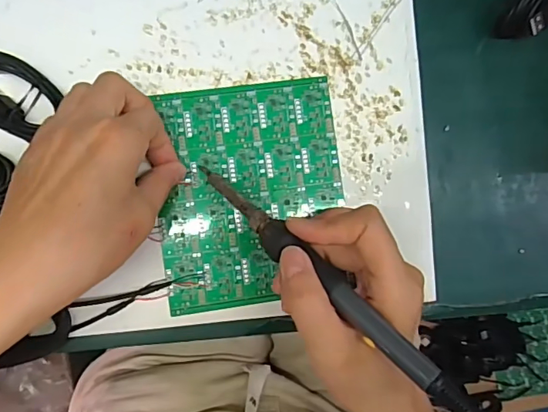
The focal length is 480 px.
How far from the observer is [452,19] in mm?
339

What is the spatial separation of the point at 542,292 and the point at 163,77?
0.300m

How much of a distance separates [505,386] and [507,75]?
27.31 inches

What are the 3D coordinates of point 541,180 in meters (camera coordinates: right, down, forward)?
(0.190, -0.018, 0.347)

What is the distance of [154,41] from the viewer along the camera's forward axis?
1.040ft

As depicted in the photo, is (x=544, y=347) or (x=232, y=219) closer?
(x=232, y=219)

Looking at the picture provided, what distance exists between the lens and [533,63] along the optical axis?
1.133 ft

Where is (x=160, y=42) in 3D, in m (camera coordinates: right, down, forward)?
(-0.076, -0.110, 0.318)

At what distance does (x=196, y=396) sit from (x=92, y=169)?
0.827 feet

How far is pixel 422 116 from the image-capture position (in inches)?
13.21

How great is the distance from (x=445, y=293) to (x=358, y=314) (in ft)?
0.379

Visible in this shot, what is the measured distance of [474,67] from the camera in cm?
34.2

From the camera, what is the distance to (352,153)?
33.1 cm

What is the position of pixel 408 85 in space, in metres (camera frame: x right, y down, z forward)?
(0.093, -0.084, 0.333)

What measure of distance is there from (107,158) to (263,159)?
0.119m

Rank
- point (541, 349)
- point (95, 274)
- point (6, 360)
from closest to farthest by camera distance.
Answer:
1. point (95, 274)
2. point (6, 360)
3. point (541, 349)

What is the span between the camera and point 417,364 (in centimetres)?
23.5

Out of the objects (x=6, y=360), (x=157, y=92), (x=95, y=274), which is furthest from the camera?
(x=157, y=92)

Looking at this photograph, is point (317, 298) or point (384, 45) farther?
point (384, 45)

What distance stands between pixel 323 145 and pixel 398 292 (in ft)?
0.395

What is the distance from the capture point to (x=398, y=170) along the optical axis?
0.332 metres

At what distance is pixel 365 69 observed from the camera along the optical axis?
33.2 cm

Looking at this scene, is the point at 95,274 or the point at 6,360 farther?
the point at 6,360
